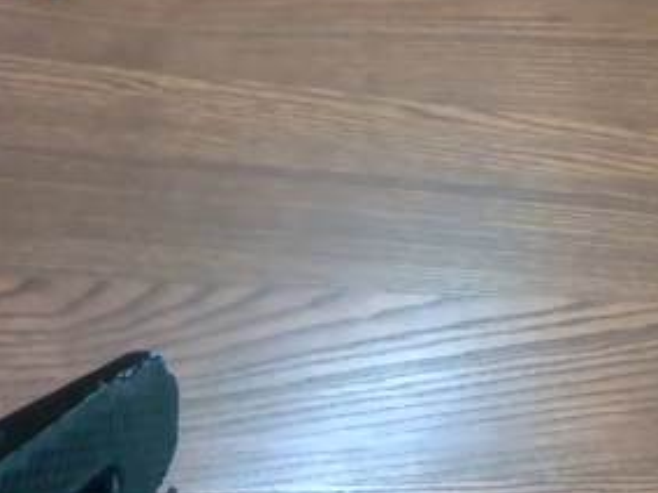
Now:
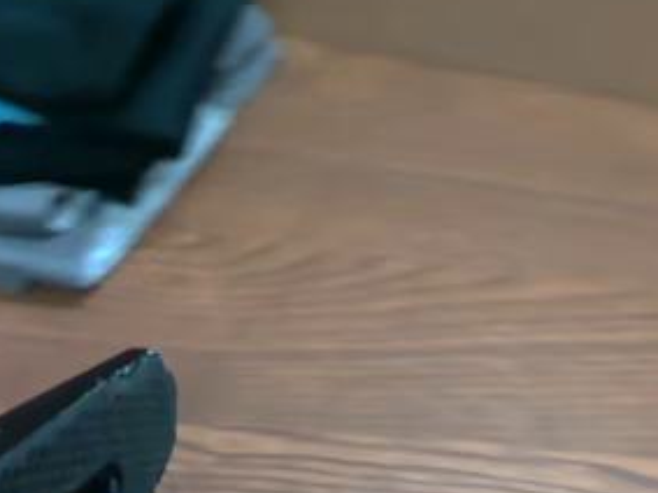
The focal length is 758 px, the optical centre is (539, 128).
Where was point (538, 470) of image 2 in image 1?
[365, 106]
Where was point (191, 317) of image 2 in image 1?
[138, 5]
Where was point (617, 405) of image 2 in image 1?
[424, 73]
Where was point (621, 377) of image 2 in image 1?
[431, 56]
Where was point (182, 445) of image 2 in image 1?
[142, 81]
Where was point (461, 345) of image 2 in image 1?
[323, 30]
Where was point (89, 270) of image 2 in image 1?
out of view
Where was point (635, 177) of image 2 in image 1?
out of view
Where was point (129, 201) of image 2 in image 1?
out of view
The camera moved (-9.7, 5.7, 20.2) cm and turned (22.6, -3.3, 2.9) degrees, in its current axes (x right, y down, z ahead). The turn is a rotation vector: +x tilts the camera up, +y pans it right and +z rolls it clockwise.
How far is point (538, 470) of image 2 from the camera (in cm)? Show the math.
Match in image 1: (365, 106)
Lens distortion: small
With the camera's turn undone = (365, 106) rotated by (-22.6, 3.3, -2.9) degrees = (407, 425)
Parallax in x = 407 - 538 = -131 px
Pixels from centre = 407 - 539 = -132 px
Depth = (focal length * move right - pixels from centre * move ahead) / parallax = (758 * (-9.7) - (-132) * 20.2) / (-131) = (-7352.6 - (-2666.4)) / (-131) = -4686.2 / (-131) = 35.8 cm
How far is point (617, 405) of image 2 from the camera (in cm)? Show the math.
Match in image 1: (424, 73)
Lens distortion: small
With the camera's turn undone = (424, 73) rotated by (-22.6, 3.3, -2.9) degrees = (469, 385)
Parallax in x = 469 - 617 = -148 px
Pixels from centre = 469 - 539 = -70 px
Depth = (focal length * move right - pixels from centre * move ahead) / parallax = (758 * (-9.7) - (-70) * 20.2) / (-148) = (-7352.6 - (-1414)) / (-148) = -5938.6 / (-148) = 40.1 cm
